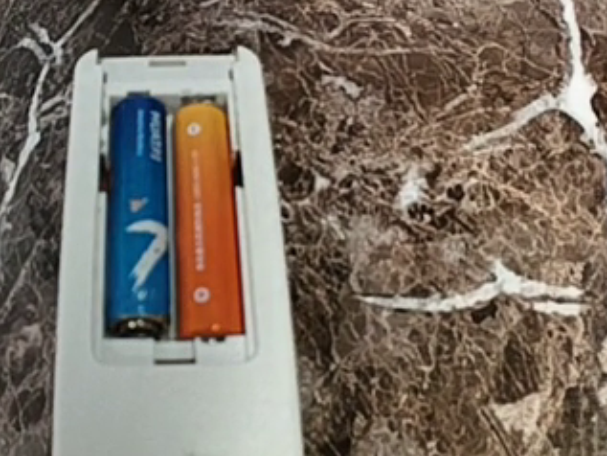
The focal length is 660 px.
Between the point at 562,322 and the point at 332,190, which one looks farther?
the point at 332,190

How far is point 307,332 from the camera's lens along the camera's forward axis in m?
0.21

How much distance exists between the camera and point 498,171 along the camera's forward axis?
0.21m

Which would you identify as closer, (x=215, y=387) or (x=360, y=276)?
(x=215, y=387)

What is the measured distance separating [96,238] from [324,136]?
0.458 feet

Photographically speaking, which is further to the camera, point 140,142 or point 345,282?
point 345,282

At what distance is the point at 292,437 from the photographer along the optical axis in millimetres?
89

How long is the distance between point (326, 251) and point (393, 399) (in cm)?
5.3

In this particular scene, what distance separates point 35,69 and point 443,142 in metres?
0.18

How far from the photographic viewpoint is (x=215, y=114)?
0.11 metres

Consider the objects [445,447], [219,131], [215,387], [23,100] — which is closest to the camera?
[215,387]

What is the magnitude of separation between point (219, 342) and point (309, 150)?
14.0 cm

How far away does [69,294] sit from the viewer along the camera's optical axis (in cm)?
9.4

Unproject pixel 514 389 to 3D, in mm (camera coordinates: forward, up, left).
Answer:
(190, -49, -65)

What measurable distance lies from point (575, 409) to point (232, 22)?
18.9 cm

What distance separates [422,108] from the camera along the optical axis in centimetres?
22.3

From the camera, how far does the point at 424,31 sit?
9.11 inches

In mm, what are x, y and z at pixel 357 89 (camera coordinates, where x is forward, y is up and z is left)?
(232, 49, -20)

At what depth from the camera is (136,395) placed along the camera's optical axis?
8.8 cm

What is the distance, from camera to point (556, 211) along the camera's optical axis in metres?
0.20

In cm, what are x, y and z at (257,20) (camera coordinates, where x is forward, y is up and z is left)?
(25.1, 8.2, 1.7)

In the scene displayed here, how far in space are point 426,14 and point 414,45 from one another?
14 millimetres

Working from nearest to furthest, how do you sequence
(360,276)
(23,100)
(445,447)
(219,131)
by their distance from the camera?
(219,131) < (445,447) < (360,276) < (23,100)
